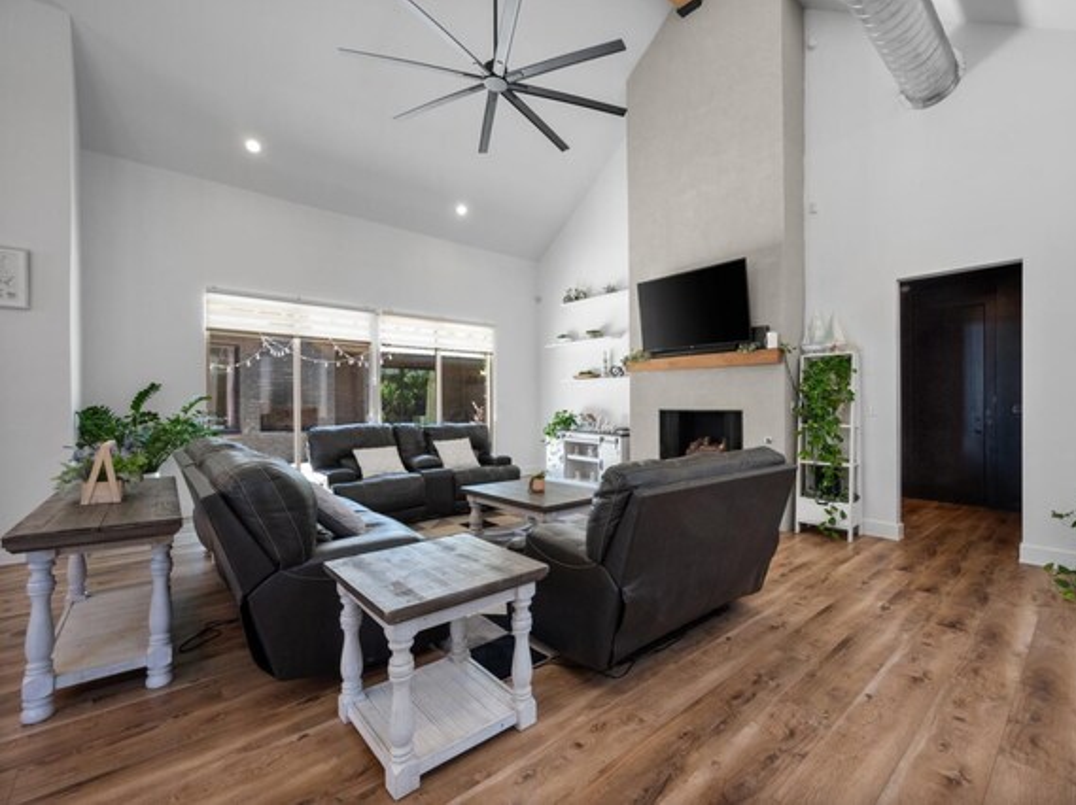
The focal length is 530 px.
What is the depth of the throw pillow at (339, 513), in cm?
253.1
